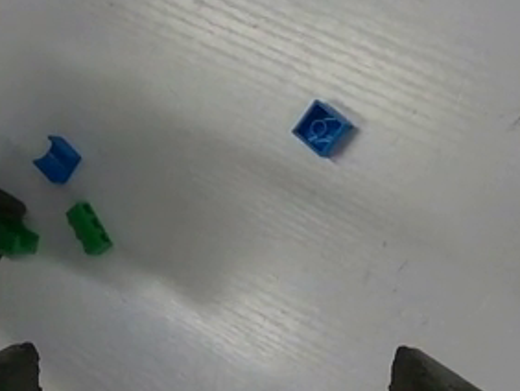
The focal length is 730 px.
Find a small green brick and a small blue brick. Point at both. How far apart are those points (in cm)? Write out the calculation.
Small green brick: pixel (94, 238), depth: about 32.8 cm
Small blue brick: pixel (323, 128), depth: about 27.8 cm
Difference in the image plane: about 10.5 cm
Depth difference = 32.8 - 27.8 = 5.0 cm
Total distance = sqrt(difference in the image plane^2 + depth difference^2) = sqrt(10.5^2 + 5.0^2) = 11.6 cm
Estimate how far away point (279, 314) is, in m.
0.30
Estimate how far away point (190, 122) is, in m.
0.31
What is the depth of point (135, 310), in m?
0.33
